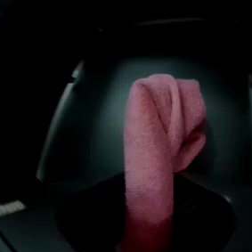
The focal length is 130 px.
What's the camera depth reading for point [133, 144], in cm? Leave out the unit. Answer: 7.8
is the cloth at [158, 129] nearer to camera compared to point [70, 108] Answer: yep
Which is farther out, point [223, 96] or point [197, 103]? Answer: point [223, 96]
